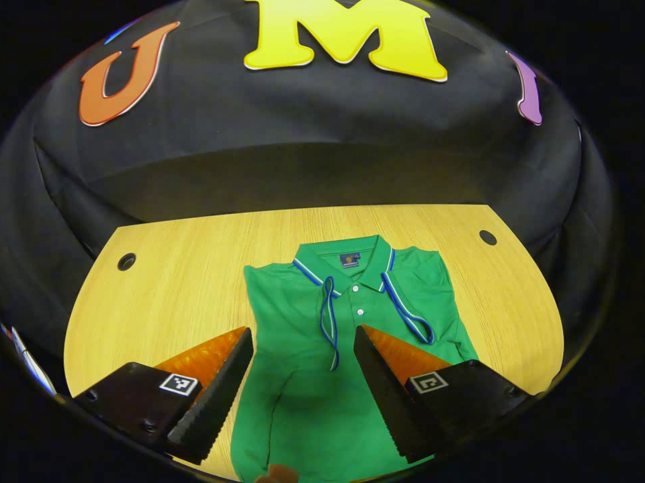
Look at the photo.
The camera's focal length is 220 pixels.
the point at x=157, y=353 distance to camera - 200mm
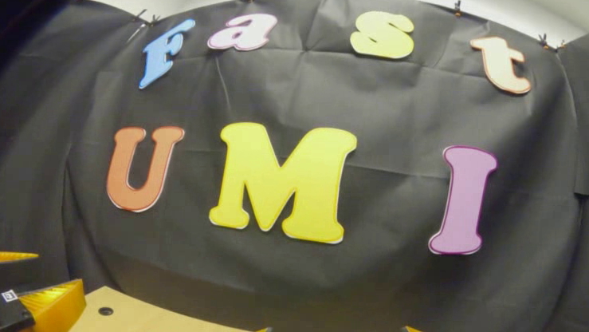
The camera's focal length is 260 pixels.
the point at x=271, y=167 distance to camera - 642mm
